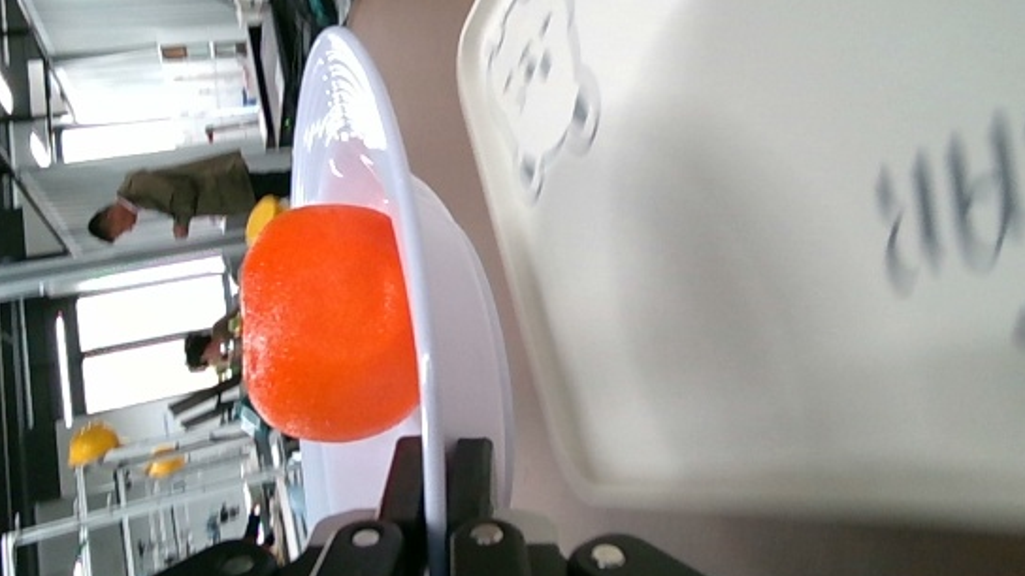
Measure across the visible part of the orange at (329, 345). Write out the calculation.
Actual span ≈ 6.7 cm
Edge pixels: (325, 205), (332, 440)
Span in the image = √((332 - 325)² + (440 - 205)²) = 235 px
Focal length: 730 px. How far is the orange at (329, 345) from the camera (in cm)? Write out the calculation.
Depth = focal length · actual span / span in the image = 730 · 6.7 / 235 = 20.8 cm
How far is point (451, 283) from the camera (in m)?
0.171
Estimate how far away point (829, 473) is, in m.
0.221
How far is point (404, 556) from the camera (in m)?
0.116
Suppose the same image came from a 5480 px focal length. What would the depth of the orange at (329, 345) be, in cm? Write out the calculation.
Depth = focal length · actual span / span in the image = 5480 · 6.7 / 235 = 156.2 cm
